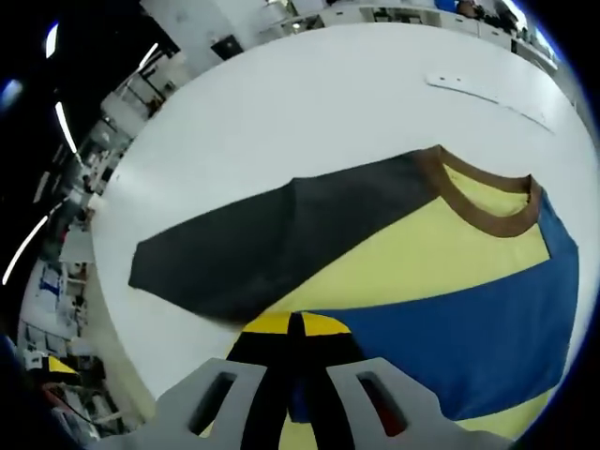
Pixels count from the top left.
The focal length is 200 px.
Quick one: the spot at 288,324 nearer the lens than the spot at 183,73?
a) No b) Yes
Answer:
b
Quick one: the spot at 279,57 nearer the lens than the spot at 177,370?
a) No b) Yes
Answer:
a
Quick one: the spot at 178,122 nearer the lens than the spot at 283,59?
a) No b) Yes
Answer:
a
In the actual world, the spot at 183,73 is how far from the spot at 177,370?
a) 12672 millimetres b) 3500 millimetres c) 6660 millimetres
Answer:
b
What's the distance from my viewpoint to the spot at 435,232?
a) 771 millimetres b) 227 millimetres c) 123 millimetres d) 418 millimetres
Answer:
c
